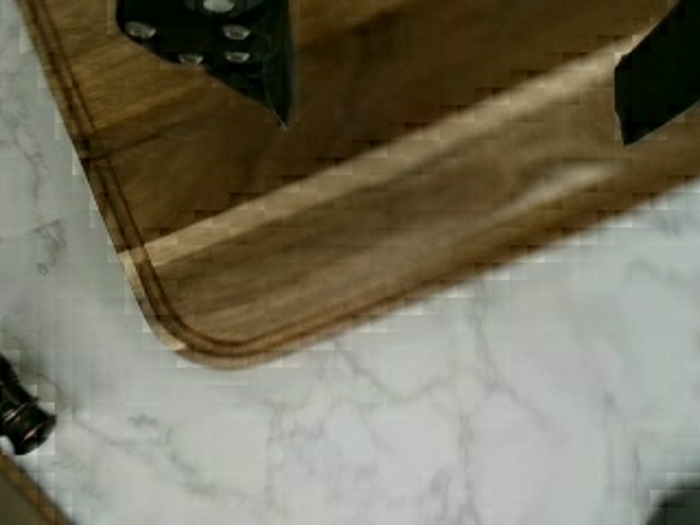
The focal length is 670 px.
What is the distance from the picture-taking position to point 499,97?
15.71 inches

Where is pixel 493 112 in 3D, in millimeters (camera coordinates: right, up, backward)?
(83, 87, -398)

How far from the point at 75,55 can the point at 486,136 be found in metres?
0.25

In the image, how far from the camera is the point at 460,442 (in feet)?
1.31

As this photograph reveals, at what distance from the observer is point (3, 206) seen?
1.295ft

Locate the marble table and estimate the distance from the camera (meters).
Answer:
(456, 436), 0.400 meters

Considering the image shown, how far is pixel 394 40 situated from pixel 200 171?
139 millimetres

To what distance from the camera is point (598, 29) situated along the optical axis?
406 millimetres

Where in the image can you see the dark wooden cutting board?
(392, 230)

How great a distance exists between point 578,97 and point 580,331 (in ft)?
0.45

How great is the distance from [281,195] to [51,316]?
0.501 feet

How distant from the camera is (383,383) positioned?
0.40 meters

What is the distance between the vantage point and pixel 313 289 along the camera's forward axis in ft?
1.26

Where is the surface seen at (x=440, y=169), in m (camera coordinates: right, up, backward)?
(0.052, 0.054, -0.393)

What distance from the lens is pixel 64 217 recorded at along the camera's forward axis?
39.6 centimetres

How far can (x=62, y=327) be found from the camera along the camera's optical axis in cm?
39.0
